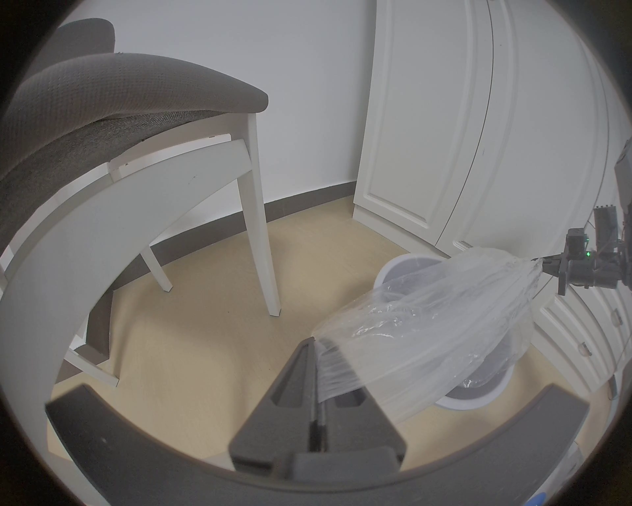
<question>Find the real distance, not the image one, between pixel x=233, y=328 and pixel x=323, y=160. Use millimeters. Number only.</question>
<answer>798</answer>
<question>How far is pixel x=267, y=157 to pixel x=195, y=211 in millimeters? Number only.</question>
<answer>336</answer>
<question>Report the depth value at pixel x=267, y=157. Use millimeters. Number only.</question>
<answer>591</answer>
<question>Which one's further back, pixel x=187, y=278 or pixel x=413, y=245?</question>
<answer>pixel x=413, y=245</answer>
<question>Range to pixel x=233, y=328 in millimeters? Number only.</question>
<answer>385</answer>
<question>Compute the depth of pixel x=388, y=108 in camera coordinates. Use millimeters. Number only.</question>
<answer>450</answer>
